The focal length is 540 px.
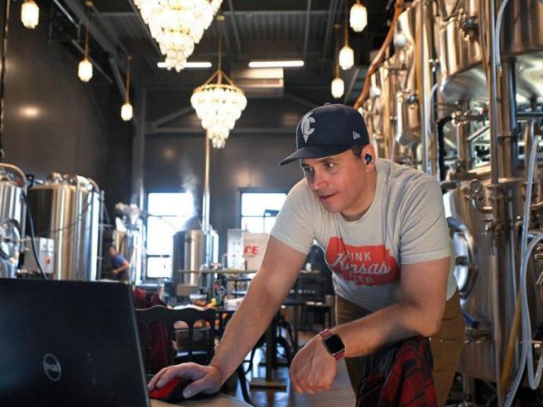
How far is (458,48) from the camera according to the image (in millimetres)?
3118

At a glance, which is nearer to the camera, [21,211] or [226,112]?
[21,211]

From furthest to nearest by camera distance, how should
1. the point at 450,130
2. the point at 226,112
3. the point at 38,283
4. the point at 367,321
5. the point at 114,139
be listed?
the point at 114,139 → the point at 226,112 → the point at 450,130 → the point at 367,321 → the point at 38,283

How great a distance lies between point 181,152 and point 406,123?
30.4 ft

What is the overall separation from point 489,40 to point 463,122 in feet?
2.12

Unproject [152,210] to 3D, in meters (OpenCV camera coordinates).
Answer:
(-2.93, 0.18, 13.28)

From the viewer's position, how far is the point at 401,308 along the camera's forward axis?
1.33 meters

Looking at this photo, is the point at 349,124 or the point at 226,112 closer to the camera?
the point at 349,124

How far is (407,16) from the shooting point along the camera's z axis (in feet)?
15.4

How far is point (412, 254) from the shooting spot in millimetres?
1501

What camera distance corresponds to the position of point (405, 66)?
512 cm

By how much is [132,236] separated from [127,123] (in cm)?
341

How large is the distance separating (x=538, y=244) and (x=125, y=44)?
1077 centimetres

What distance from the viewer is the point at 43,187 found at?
7939mm

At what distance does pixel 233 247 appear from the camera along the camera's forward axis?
7.70 meters

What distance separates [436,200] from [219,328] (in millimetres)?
2438

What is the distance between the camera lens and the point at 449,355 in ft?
6.19

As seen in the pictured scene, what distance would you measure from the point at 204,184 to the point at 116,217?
240 cm

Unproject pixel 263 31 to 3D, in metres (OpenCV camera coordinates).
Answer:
(-0.16, -3.44, 10.94)

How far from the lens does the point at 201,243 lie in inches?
445

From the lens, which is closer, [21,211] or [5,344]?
[5,344]

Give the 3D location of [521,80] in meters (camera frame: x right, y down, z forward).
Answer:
(1.42, -0.70, 3.11)

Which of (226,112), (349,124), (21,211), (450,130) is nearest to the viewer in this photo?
(349,124)
